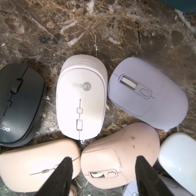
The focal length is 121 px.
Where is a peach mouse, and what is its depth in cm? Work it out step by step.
Position in the image: (36, 164)
Edges: (0, 176), (80, 157)
Span in the image = √((80 − 0)² + (176 − 157)²) = 82 px
Actual span ≈ 10.6 cm
Distance from the camera = focal length × actual span / span in the image = 121 × 10.6 / 82 = 15.6 cm
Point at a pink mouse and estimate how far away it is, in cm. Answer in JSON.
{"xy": [120, 147], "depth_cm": 14.5}
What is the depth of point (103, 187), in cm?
15.9
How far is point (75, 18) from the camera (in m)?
0.15
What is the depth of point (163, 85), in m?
0.13
